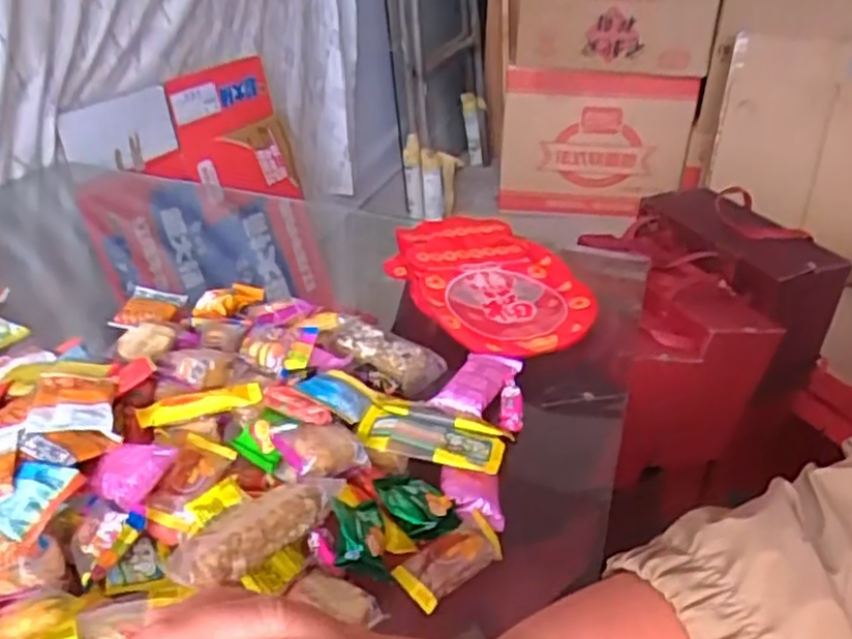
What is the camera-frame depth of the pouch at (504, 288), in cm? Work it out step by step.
Opposite edges: (396, 230), (571, 346)
True size across the view ~ 20.4 cm
Size in pixels = sqrt((571 - 396)**2 + (346 - 230)**2) = 210 px
Focal length ~ 730 px
Distance = focal length * true size / size in pixels = 730 * 20.4 / 210 = 70.9 cm
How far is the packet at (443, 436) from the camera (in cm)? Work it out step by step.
Opposite edges: (362, 418), (505, 451)
True size across the view ~ 10.2 cm
Size in pixels = sqrt((505 - 362)**2 + (451 - 418)**2) = 147 px
Distance = focal length * true size / size in pixels = 730 * 10.2 / 147 = 50.7 cm
